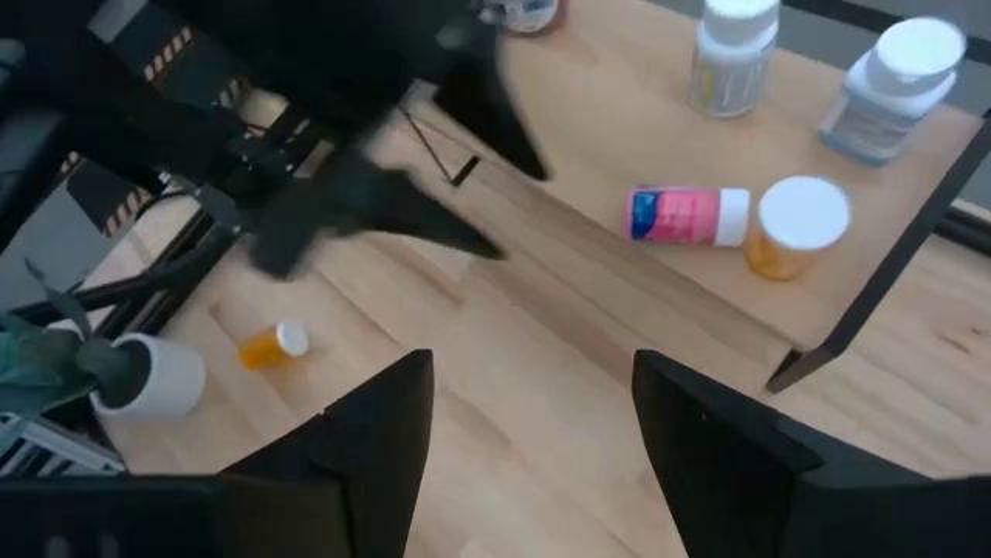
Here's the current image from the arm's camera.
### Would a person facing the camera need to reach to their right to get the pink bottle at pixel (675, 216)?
no

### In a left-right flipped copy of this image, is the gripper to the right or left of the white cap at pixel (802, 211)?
right

